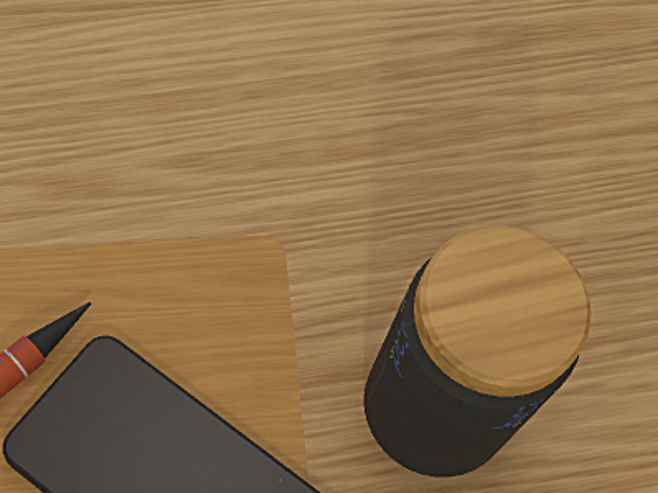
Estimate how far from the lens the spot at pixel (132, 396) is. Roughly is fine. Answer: 0.51 meters.
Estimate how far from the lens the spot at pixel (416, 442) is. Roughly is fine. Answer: 0.48 meters.
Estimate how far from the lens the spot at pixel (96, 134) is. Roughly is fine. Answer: 0.58 meters.
